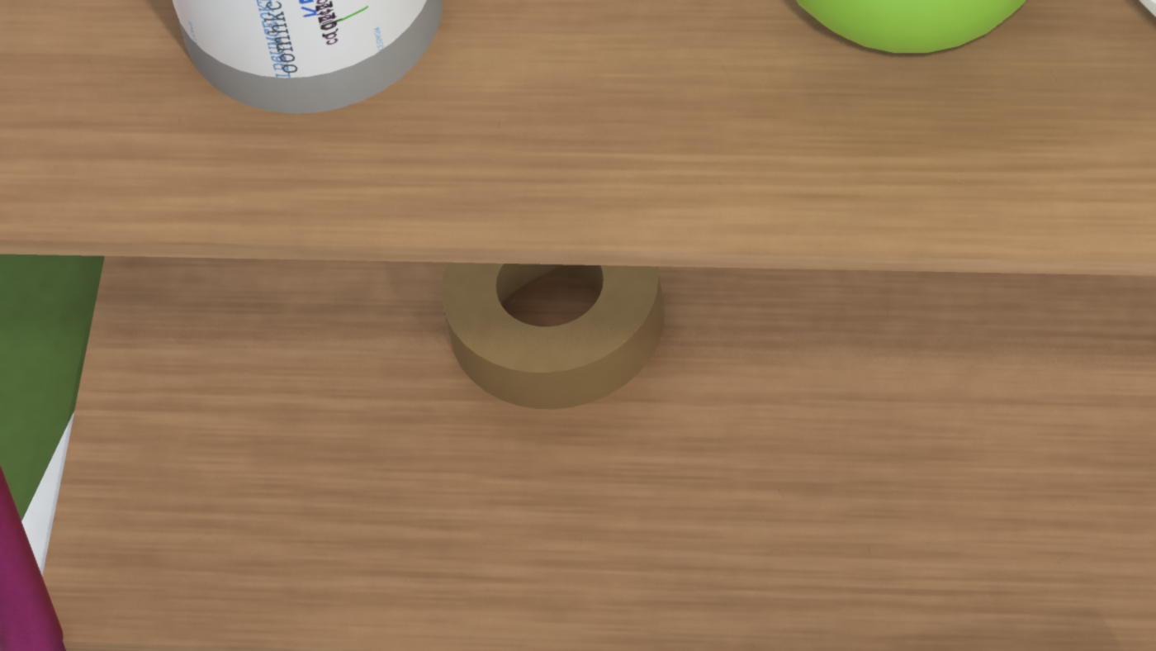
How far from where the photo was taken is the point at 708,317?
4.574ft

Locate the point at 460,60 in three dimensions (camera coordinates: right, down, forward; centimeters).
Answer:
(-3.0, -6.8, 120.7)

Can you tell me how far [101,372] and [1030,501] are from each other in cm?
28.3

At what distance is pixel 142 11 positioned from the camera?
48.36 inches

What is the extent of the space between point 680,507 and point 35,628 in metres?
0.19

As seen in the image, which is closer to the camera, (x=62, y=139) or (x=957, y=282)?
(x=62, y=139)

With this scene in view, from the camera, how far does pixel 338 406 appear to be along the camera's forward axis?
4.560 feet

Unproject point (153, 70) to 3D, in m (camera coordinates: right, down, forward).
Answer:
(-0.110, -0.066, 1.216)

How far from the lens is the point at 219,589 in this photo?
135.7 centimetres

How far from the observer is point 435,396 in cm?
138.8

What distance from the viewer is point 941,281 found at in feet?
4.57

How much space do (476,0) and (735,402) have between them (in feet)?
0.67

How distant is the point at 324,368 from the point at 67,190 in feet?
0.70

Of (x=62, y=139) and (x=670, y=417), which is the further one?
(x=670, y=417)

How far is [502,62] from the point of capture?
1.21 metres

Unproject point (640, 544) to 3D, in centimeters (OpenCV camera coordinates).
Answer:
(1.8, 6.3, 135.0)

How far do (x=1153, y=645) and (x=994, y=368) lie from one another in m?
0.10

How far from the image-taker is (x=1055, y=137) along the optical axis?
1172mm

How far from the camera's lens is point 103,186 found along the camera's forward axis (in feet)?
3.92

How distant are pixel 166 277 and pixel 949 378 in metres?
0.24
